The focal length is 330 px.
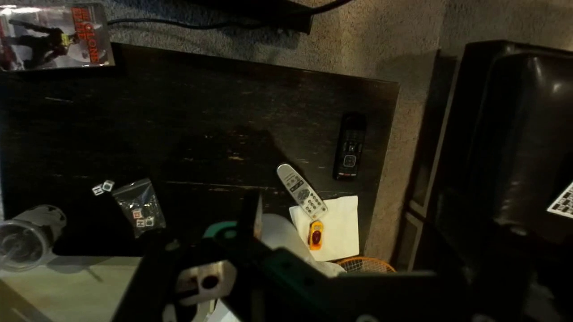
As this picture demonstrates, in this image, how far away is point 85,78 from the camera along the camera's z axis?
24.46 inches

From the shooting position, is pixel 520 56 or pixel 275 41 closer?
pixel 520 56

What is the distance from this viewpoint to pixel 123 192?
27.11 inches

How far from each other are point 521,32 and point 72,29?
136.8 cm

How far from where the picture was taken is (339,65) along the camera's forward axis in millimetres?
1094

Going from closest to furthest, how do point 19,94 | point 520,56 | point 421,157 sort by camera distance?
point 19,94
point 520,56
point 421,157

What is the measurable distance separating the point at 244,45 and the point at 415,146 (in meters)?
0.712

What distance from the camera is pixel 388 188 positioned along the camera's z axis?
126.1 cm

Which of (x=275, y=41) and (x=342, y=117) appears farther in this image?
(x=275, y=41)

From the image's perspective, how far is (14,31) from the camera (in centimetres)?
55.0

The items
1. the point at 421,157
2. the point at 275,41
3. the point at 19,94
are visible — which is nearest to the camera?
the point at 19,94

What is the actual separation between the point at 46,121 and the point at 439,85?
45.58 inches

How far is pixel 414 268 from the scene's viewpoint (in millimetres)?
1197

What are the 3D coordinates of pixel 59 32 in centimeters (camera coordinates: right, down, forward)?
(-39.8, -22.8, 57.2)

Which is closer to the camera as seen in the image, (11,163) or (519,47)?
(11,163)

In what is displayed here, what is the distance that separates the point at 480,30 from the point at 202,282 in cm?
134.3

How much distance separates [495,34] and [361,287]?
4.497 feet

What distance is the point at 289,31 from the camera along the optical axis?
1.035m

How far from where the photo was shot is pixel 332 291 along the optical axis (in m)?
0.080

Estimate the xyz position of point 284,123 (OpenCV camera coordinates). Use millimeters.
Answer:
(-8, -86, 714)

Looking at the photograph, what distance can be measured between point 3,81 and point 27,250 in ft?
1.020

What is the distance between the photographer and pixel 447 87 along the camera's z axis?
1180 millimetres

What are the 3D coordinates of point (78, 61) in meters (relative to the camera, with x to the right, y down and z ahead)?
(-0.381, -0.184, 0.594)
